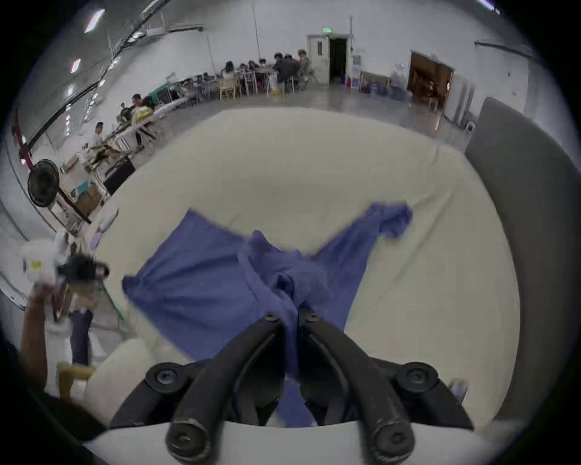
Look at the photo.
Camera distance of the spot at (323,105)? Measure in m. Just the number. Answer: 2.705
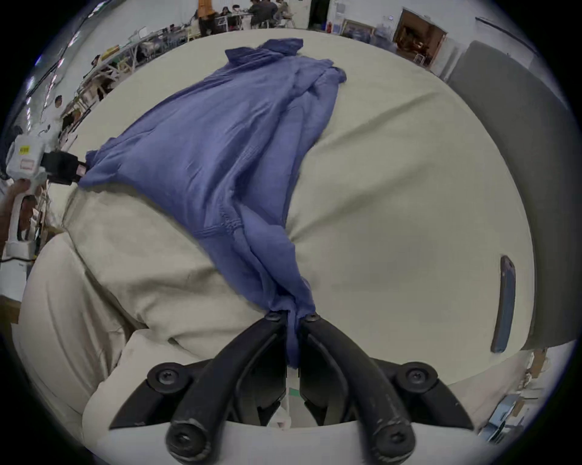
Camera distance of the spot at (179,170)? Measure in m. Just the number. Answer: 0.095
